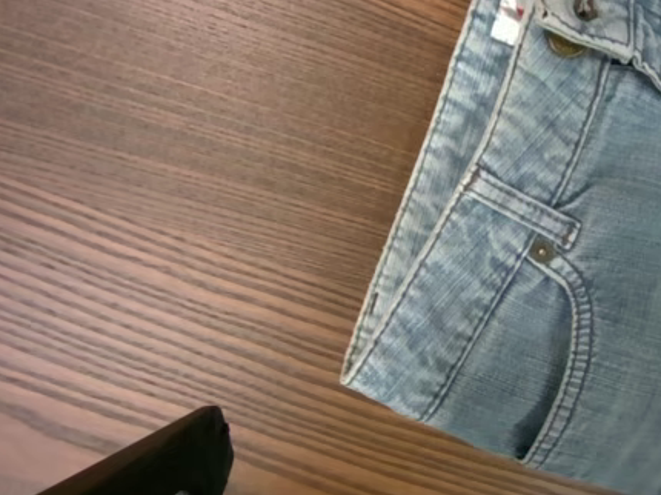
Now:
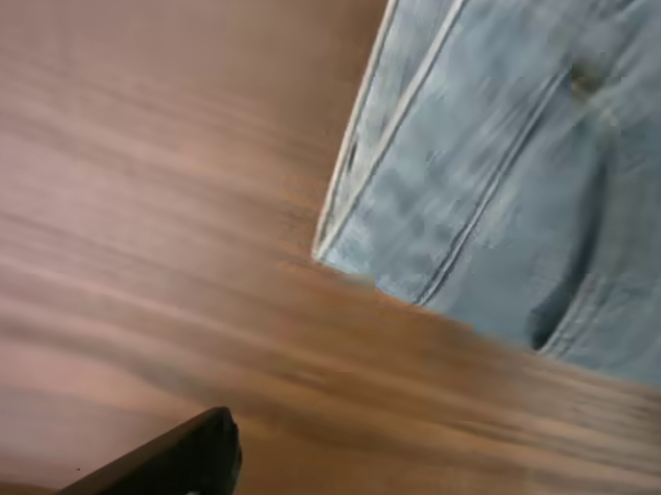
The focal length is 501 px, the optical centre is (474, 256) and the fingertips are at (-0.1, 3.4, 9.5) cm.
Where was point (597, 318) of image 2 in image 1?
[567, 432]
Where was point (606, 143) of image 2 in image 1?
[566, 293]
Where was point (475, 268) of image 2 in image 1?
[467, 390]
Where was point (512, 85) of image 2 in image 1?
[493, 254]
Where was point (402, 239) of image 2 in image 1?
[411, 369]
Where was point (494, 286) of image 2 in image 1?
[483, 405]
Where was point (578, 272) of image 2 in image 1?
[551, 393]
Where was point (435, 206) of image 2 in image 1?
[436, 344]
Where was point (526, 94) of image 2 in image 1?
[504, 260]
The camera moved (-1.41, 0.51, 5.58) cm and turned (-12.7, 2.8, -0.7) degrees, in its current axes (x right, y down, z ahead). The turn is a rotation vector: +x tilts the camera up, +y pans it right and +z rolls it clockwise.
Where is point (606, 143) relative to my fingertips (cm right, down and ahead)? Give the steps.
Same point in image 1: (566, 293)
Lens distortion: small
Corrected for the turn = (566, 293) rotated by (12.7, -2.8, 0.7) degrees = (542, 182)
Parallax in x = 542 − 606 = -64 px
Pixels from centre = 542 − 474 = 68 px
Depth = (focal length × move right − pixels from centre × move ahead) / parallax = (501 × (-1.41) − 68 × 5.58) / (-64) = (-706.41 − 379.44) / (-64) = -1085.85 / (-64) = 17.0 cm
Right of the camera = (x − centre x) × depth / focal length = (606 − 474) × 17.0 / 501 = 4.5 cm
Down from the camera = (y − centre y) × depth / focal length = (143 − 256) × 17.0 / 501 = -3.8 cm
Offset = (right, down, depth) − fingertips = (4.5, -3.8, 17.0) − (-0.1, 3.4, 9.5) = (4.6, -7.2, 7.5) cm
Would closing now pinch that exact spot? no
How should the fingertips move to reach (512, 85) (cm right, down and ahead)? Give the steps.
Same point in image 1: (493, 254)
Lens distortion: small
Corrected for the turn = (493, 254) rotated by (12.7, -2.8, 0.7) degrees = (469, 141)
Parallax in y = 141 − 85 = 56 px
Pixels from centre = 141 − 256 = -115 px
Depth = (focal length × move down − pixels from centre × move ahead) / parallax = (501 × 0.51 − (-115) × 5.58) / 56 = (255.51 − (-641.7)) / 56 = 897.21 / 56 = 16.0 cm
Right of the camera = (x − centre x) × depth / focal length = (512 − 474) × 16.0 / 501 = 1.2 cm
Down from the camera = (y − centre y) × depth / focal length = (85 − 256) × 16.0 / 501 = -5.5 cm
Offset = (right, down, depth) − fingertips = (1.2, -5.5, 16.0) − (-0.1, 3.4, 9.5) = (1.3, -8.9, 6.5) cm
Would closing now pinch that exact spot? no
